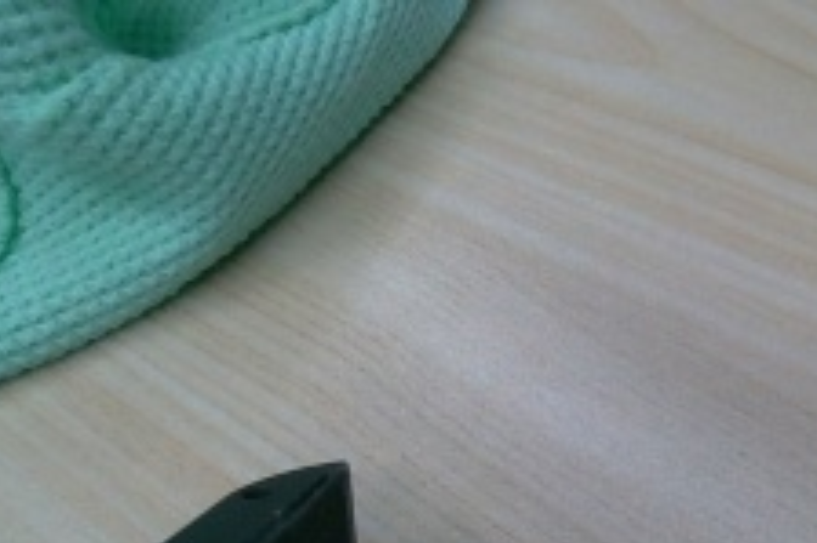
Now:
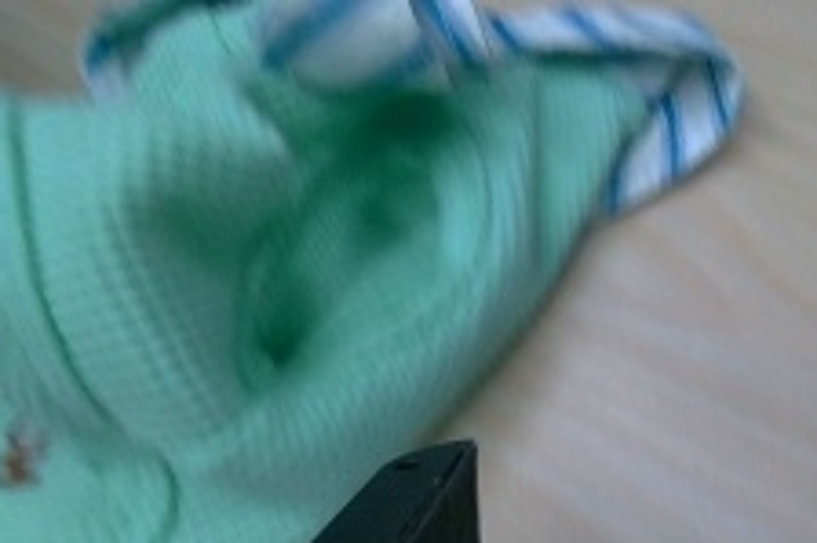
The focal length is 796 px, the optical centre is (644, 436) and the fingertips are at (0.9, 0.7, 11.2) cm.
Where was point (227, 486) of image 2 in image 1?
[74, 153]
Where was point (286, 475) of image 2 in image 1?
[147, 137]
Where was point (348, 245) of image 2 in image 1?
out of view
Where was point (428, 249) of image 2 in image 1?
out of view
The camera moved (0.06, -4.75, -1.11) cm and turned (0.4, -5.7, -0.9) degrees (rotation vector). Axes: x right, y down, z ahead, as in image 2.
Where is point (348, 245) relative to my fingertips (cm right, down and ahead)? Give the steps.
Match in image 1: out of view, so can't triangulate
Depth by eye ≈ 16.4 cm
Right of the camera = (x - centre x) * depth / focal length = (348 - 644) * 16.4 / 796 = -6.1 cm
Down from the camera = (y - centre y) * depth / focal length = (245 - 436) * 16.4 / 796 = -3.9 cm
From the fingertips = (right, down, depth) - fingertips = (-6.1, -3.9, 16.4) - (0.9, 0.7, 11.2) = (-7.0, -4.6, 5.2) cm
Would the fingertips close on that exact spot? no
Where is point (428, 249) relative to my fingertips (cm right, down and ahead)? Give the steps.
Match in image 1: out of view, so can't triangulate
Depth by eye ≈ 16.4 cm
Right of the camera = (x - centre x) * depth / focal length = (428 - 644) * 16.4 / 796 = -4.5 cm
Down from the camera = (y - centre y) * depth / focal length = (249 - 436) * 16.4 / 796 = -3.9 cm
From the fingertips = (right, down, depth) - fingertips = (-4.5, -3.9, 16.4) - (0.9, 0.7, 11.2) = (-5.4, -4.6, 5.2) cm
Would the fingertips close on that exact spot? no
